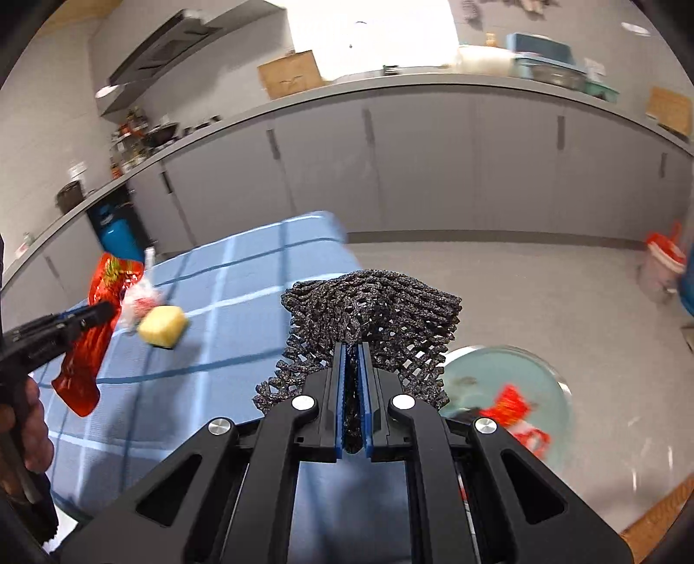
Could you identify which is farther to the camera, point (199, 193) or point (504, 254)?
point (199, 193)

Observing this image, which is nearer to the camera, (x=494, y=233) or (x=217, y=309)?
(x=217, y=309)

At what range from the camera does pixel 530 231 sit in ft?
3.40

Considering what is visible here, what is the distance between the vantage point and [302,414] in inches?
2.77

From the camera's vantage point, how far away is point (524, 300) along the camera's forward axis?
85.1 centimetres

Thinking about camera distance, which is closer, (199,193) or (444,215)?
(444,215)

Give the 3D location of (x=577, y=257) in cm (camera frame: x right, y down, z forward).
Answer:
(111.7, -13.4, 94.1)

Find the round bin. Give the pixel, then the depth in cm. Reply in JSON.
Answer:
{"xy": [521, 382], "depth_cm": 30.8}

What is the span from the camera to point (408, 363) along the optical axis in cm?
13.1

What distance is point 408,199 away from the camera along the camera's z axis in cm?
111.1

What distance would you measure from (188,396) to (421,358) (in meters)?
0.24

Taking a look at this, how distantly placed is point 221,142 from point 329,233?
106.3cm

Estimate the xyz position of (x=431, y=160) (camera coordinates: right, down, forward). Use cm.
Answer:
(34.1, -50.9, 96.9)

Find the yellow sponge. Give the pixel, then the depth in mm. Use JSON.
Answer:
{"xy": [163, 325], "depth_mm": 280}

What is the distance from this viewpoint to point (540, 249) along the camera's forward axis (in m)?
1.04

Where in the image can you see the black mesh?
(373,303)

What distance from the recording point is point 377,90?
0.82 meters

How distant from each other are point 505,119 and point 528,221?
0.48 meters

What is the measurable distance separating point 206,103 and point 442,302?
215.5 centimetres

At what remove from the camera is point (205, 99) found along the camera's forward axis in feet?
4.61
